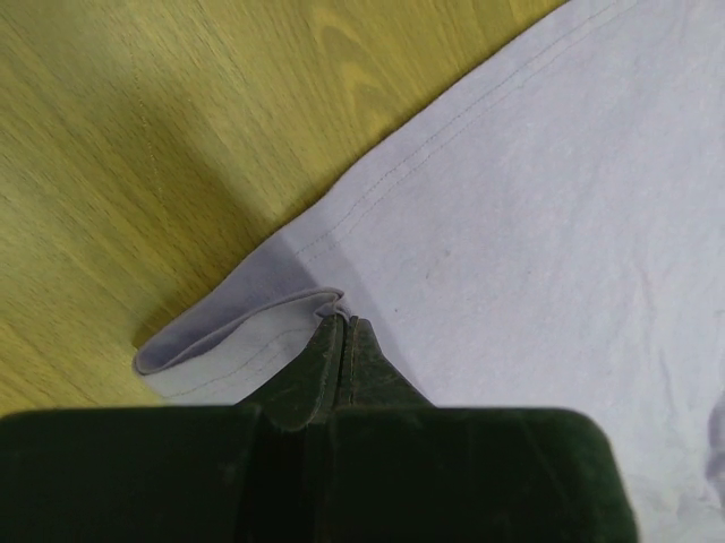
**Estimate the distance between the camera and the spot at pixel (306, 296). Round it.**
19 centimetres.

**Work out how far the spot at pixel (402, 367) is from the camera's viewpoint. Round it.**
23 centimetres.

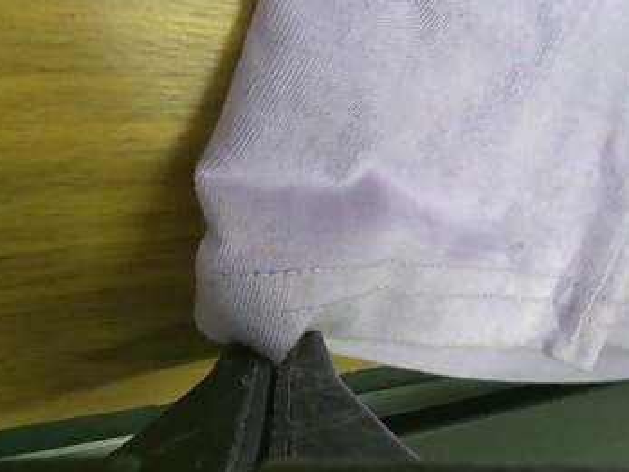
**Estimate the distance between the camera and the spot at pixel (173, 56). Round it.**
11 centimetres.

**Work out how far the spot at pixel (193, 418) is from the camera's viewpoint. Round it.**
9 centimetres.

